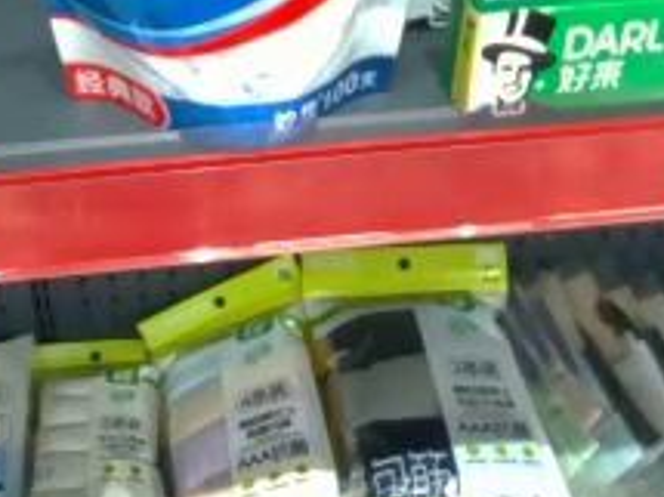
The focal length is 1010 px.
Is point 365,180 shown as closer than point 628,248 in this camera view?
Yes

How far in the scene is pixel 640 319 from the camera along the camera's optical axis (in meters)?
0.881

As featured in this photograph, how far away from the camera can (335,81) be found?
1.259 ft

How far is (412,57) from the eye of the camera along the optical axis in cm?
42.0

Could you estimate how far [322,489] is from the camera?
81.0 cm

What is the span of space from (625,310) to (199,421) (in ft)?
1.230

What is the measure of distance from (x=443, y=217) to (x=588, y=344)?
1.561 ft

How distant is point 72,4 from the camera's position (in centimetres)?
35.4

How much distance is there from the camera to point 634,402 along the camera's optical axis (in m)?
0.831

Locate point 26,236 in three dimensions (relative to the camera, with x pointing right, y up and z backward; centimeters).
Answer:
(-12.3, 0.5, -39.0)

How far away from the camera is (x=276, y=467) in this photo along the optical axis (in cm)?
80.3

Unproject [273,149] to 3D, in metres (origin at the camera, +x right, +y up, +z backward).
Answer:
(-0.023, 0.039, -0.390)

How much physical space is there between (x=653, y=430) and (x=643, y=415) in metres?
0.014

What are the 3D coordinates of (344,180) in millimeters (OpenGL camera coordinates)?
(4, 27, -405)

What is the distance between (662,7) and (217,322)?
530mm

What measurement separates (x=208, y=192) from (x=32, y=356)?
48.6 centimetres

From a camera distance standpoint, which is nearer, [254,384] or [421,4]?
[421,4]

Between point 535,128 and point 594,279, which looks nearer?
point 535,128

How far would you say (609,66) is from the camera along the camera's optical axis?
390 millimetres

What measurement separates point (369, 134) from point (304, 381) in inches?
17.71

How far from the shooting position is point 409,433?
2.658 feet
